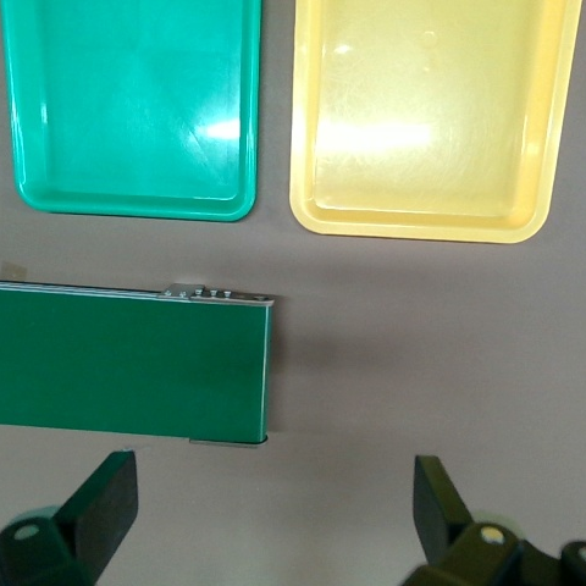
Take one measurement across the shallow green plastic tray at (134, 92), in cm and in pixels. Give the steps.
Real size ≈ 25.2 cm
Opposite edges: (10, 110), (256, 110)
Size in the image = 256 - 10 = 246 px
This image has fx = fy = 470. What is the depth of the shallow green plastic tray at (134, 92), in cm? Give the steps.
Distance = focal length × real size / size in the image = 470 × 25.2 / 246 = 48.1 cm
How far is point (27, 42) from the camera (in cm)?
47.4
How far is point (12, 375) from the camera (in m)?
0.49
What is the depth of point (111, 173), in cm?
50.9
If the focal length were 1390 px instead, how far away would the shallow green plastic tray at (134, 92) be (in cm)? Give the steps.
Distance = focal length × real size / size in the image = 1390 × 25.2 / 246 = 142.4 cm
